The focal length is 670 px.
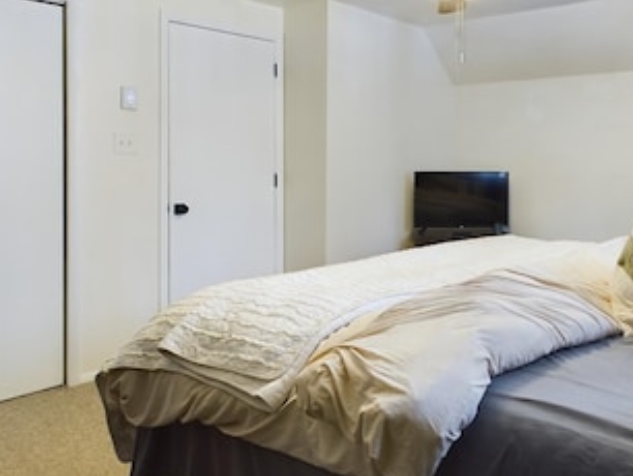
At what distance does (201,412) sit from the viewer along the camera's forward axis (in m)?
1.85

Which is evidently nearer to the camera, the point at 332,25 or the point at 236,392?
the point at 236,392

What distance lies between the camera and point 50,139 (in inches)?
149

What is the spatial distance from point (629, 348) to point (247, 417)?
98 cm

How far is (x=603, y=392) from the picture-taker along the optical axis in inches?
50.5

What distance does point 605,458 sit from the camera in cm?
106

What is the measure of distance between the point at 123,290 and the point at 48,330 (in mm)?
421

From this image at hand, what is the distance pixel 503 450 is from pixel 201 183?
3320 millimetres

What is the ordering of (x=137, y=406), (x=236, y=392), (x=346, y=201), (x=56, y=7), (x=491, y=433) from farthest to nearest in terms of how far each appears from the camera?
(x=346, y=201) > (x=56, y=7) > (x=137, y=406) > (x=236, y=392) > (x=491, y=433)

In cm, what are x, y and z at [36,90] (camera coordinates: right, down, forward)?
(-136, -73, 373)

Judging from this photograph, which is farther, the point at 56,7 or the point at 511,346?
the point at 56,7

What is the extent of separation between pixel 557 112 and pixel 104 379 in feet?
11.8

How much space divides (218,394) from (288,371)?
0.26 meters

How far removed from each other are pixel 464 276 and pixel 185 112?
2487mm

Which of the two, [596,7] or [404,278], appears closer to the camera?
[404,278]

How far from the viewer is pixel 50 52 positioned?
3757mm

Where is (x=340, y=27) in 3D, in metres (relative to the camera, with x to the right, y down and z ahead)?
(0.18, -1.33, 4.37)

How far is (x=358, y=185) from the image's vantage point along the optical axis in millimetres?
4578

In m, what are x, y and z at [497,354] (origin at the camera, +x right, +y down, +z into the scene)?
(0.40, 0.26, 1.41)

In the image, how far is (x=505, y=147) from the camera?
16.0ft

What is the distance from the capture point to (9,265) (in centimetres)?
370

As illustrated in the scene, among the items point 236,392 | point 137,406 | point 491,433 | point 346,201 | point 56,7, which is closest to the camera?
point 491,433

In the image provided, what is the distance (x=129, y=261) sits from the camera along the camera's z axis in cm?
406
